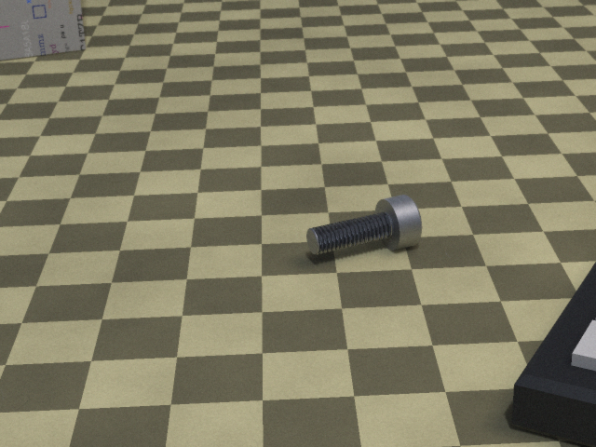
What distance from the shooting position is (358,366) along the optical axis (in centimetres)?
27.2

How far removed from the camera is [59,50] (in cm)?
53.6

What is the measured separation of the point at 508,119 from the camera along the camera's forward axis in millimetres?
431

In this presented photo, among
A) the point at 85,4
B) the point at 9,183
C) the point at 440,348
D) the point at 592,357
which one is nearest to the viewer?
the point at 592,357

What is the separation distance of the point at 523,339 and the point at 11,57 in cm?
33.1

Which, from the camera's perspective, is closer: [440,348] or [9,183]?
[440,348]

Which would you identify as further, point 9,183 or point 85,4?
point 85,4

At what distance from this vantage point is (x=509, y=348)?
0.277m

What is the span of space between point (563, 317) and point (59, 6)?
13.41 inches

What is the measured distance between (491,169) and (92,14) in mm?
299

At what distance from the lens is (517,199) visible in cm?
36.1

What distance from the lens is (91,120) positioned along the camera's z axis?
0.446 meters

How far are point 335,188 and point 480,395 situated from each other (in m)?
0.129

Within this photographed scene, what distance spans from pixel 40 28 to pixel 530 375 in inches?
14.08

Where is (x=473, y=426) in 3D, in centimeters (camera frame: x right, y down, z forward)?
(3.8, 4.5, 24.8)

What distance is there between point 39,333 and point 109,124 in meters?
0.164

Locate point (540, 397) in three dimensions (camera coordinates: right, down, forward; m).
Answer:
(0.051, 0.037, 0.238)

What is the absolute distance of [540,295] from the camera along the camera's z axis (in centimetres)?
30.1

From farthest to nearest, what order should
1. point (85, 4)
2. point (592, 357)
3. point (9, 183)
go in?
point (85, 4), point (9, 183), point (592, 357)

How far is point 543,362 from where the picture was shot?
0.244m

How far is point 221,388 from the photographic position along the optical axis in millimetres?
265

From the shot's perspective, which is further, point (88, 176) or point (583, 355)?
point (88, 176)

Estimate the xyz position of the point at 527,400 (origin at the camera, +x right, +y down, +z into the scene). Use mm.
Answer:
(49, 38, 240)
